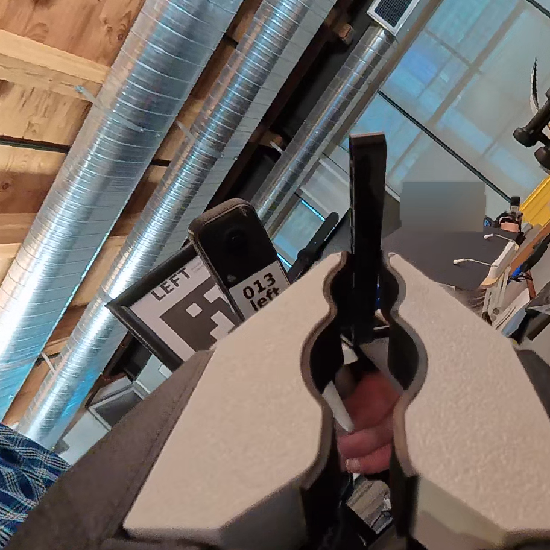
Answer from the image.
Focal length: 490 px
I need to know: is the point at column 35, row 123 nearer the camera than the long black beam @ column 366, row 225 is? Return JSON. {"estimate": false}
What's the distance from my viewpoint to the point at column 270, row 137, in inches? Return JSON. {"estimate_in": 201.8}
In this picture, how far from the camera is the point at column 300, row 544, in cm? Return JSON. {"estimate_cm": 7.4}
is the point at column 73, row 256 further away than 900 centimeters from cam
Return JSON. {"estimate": false}
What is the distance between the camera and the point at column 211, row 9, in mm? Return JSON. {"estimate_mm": 2913}
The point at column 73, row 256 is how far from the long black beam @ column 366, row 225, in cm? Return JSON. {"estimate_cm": 376.5}
